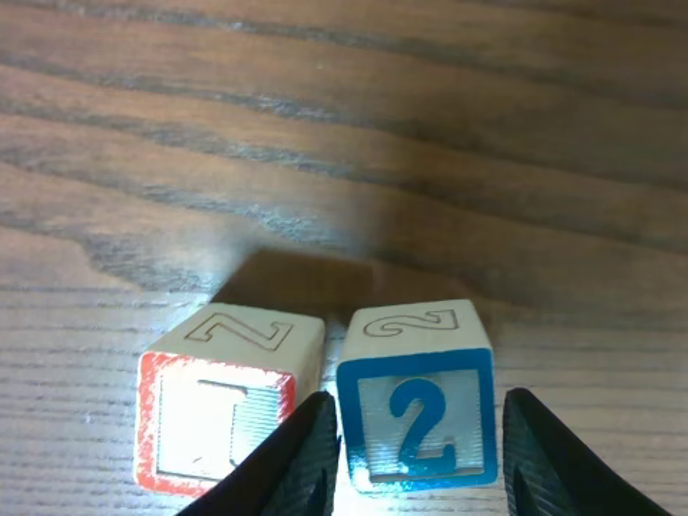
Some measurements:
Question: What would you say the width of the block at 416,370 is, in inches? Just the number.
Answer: 1.1

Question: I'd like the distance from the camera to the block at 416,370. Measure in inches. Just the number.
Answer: 3.4

